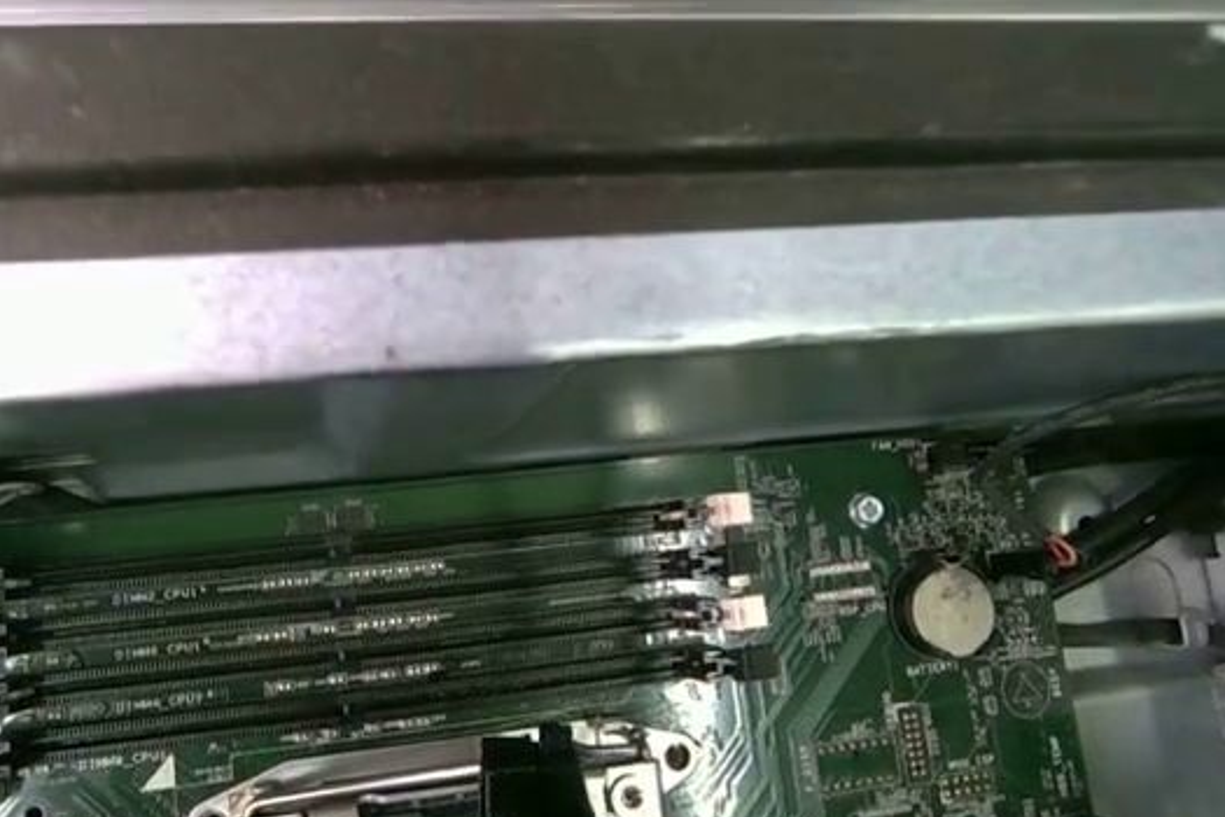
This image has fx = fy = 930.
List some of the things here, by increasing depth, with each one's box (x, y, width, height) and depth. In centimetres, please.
- black cable: [1052, 521, 124, 79]; 22.5 cm
- black cable: [1057, 619, 126, 30]; 23.2 cm

